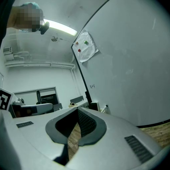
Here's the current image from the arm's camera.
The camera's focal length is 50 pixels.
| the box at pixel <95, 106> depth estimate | 39.2 centimeters |
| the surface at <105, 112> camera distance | 32.8 centimeters |
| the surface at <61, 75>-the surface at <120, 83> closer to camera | The surface at <120, 83> |
